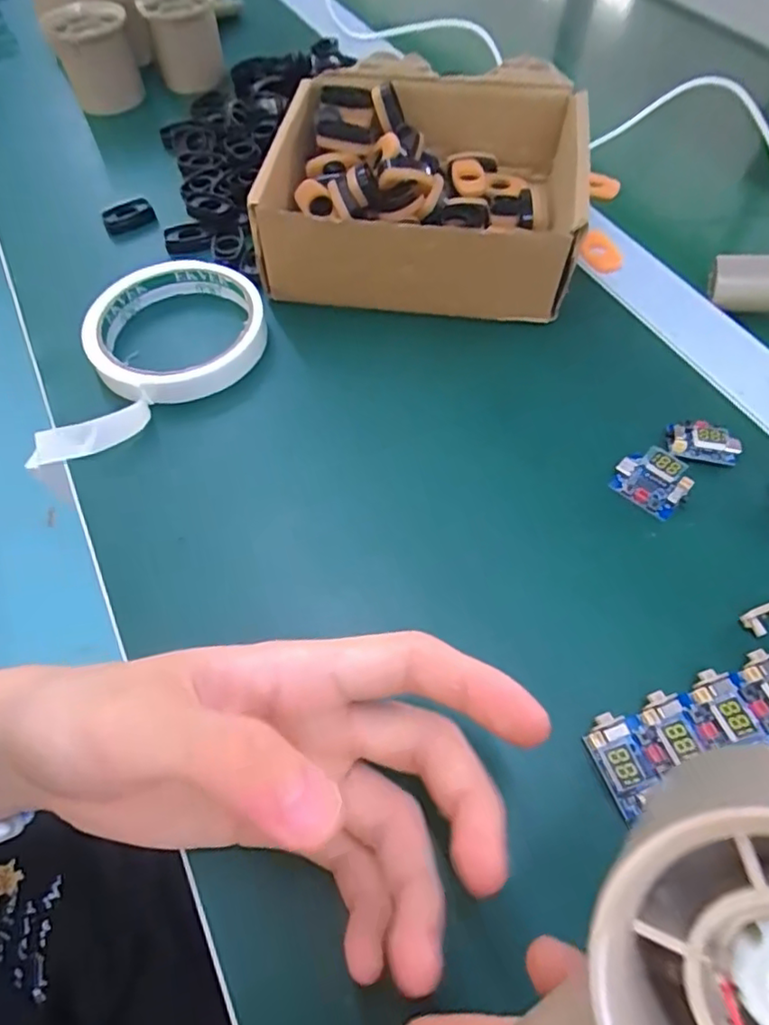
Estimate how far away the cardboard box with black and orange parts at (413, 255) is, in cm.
34.1
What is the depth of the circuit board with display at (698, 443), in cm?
27.3
